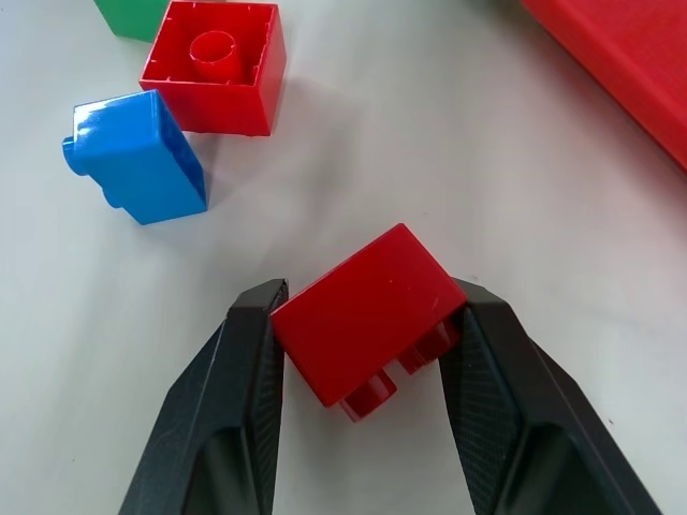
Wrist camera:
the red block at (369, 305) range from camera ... 8 centimeters
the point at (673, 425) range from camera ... 10 centimeters
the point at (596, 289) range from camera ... 11 centimeters
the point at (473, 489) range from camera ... 7 centimeters
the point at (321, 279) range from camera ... 8 centimeters
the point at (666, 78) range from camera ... 11 centimeters
